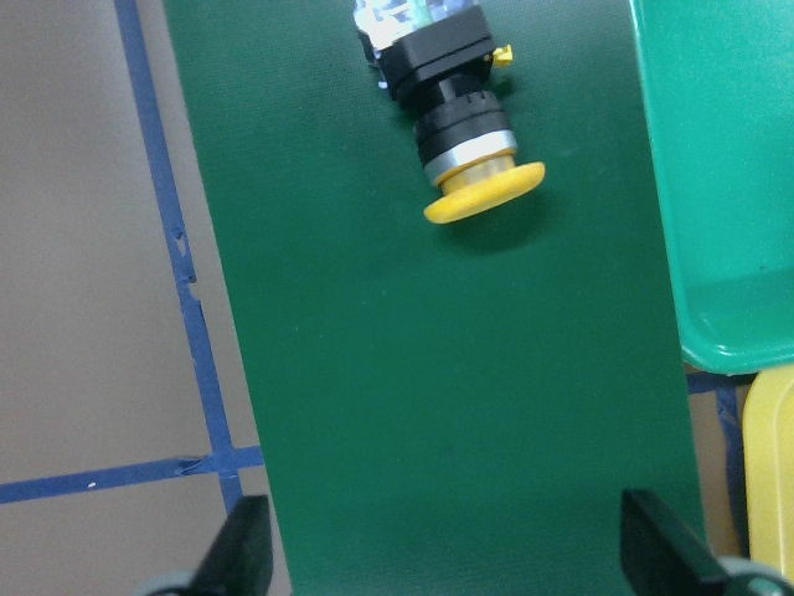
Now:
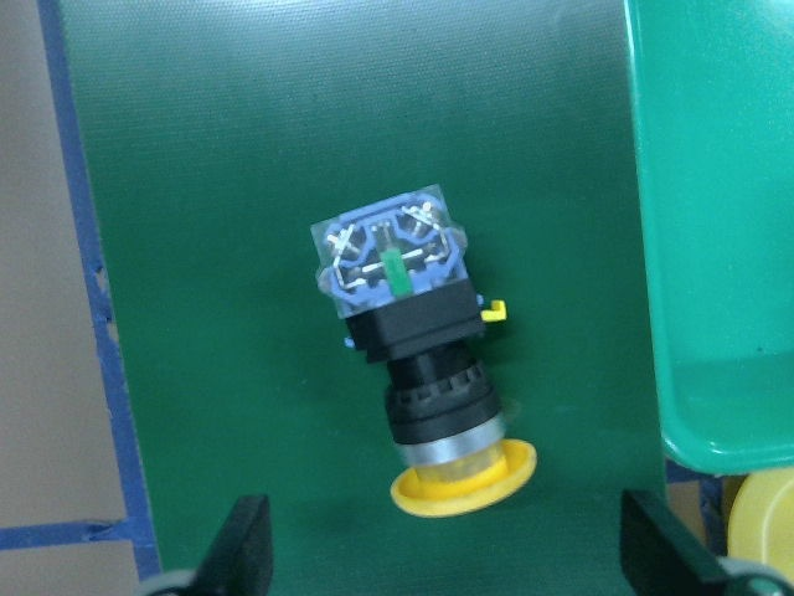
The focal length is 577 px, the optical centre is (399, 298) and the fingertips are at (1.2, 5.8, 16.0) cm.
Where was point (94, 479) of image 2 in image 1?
[183, 421]
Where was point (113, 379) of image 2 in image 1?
[194, 329]
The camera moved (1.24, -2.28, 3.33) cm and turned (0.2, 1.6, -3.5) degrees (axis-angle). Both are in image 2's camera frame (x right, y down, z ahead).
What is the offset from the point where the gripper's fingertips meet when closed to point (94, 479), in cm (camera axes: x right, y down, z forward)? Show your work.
In image 1: (183, 421)
Lens distortion: small
Corrected for the turn = (183, 421) rotated by (-0.2, -1.6, 3.5) degrees = (157, 410)
Parallax in y = 410 − 479 = -69 px
Pixels from centre = 410 − 298 = 112 px
Depth = (focal length × move down − pixels from centre × move ahead) ÷ parallax = (577 × (-2.28) − 112 × 3.33) ÷ (-69) = (-1315.56 − 372.96) ÷ (-69) = -1688.52 ÷ (-69) = 24.5 cm
Right of the camera = (x − centre x) × depth ÷ focal length = (94 − 399) × 24.5 ÷ 577 = -13.0 cm
Down from the camera = (y − centre y) × depth ÷ focal length = (479 − 298) × 24.5 ÷ 577 = 7.7 cm
Offset = (right, down, depth) − fingertips = (-13.0, 7.7, 24.5) − (1.2, 5.8, 16.0) = (-14.2, 1.9, 8.5) cm
Between the fingers? no
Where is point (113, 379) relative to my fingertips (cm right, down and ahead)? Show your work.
In image 1: (194, 329)
Lens distortion: small
Corrected for the turn = (194, 329) rotated by (-0.2, -1.6, 3.5) degrees = (174, 318)
Parallax in x = 174 − 113 = 61 px
Pixels from centre = 174 − 399 = -225 px
Depth = (focal length × move right − pixels from centre × move ahead) ÷ parallax = (577 × 1.24 − (-225) × 3.33) ÷ 61 = (715.48 − (-749.25)) ÷ 61 = 1464.73 ÷ 61 = 24.0 cm
Right of the camera = (x − centre x) × depth ÷ focal length = (113 − 399) × 24.0 ÷ 577 = -11.9 cm
Down from the camera = (y − centre y) × depth ÷ focal length = (379 − 298) × 24.0 ÷ 577 = 3.4 cm
Offset = (right, down, depth) − fingertips = (-11.9, 3.4, 24.0) − (1.2, 5.8, 16.0) = (-13.1, -2.4, 8.0) cm
Between the fingers? no
